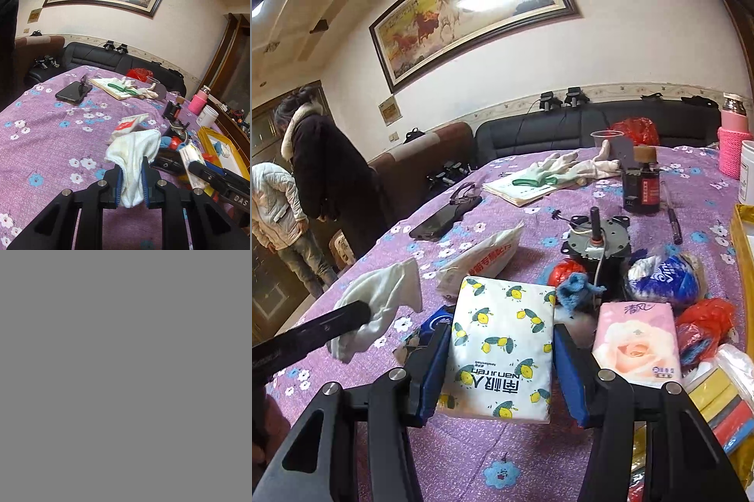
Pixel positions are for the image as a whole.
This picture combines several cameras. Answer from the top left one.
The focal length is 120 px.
farther one between the purple flowered tablecloth at (36, 135) and the white cloth at (135, 146)	The purple flowered tablecloth.
distance camera to the spot at pixel (38, 114)	21.9 centimetres.
the spot at pixel (74, 97) depth estimate	31.0 centimetres.
the spot at pixel (53, 160) range from camera	16.3 centimetres.
deeper of the spot at pixel (121, 180) and the spot at pixel (214, 59)	The spot at pixel (214, 59).
the spot at pixel (164, 44) camera range	139.3 centimetres.
